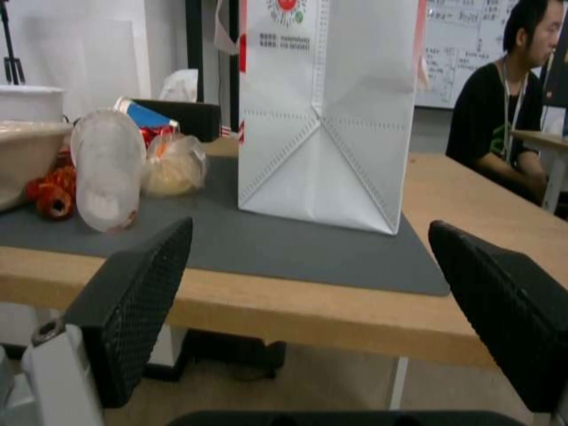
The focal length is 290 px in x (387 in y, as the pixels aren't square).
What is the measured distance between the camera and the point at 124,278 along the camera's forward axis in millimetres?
79

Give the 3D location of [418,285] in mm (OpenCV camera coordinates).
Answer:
(115, 47, 248)

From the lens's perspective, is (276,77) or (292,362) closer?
(276,77)

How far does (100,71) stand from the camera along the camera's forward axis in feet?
2.69

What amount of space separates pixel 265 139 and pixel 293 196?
0.06 m

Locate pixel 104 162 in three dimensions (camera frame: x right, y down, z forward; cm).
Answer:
(-19.1, -4.0, 29.7)

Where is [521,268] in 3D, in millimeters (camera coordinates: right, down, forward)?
(71, 13, 85)

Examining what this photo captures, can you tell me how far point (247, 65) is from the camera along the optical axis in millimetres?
332

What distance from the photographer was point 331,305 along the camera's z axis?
22.2 centimetres

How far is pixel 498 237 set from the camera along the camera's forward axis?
0.34 m

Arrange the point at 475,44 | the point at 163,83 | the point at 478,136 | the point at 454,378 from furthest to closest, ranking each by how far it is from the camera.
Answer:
the point at 475,44, the point at 478,136, the point at 454,378, the point at 163,83

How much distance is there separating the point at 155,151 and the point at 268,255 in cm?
22.9

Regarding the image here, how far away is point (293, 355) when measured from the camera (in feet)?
4.21

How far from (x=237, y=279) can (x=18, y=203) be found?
0.30 m

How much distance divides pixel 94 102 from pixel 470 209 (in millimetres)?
985

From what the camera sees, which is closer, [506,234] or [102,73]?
[506,234]

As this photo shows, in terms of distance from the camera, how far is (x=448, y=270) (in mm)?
109

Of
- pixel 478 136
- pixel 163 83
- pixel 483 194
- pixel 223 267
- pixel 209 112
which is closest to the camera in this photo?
pixel 223 267

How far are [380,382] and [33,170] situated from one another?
125.1cm

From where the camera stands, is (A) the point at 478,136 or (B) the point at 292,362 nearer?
(B) the point at 292,362

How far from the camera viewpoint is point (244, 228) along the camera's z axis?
1.097ft

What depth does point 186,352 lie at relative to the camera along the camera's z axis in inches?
46.42

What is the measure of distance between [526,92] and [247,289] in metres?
1.93
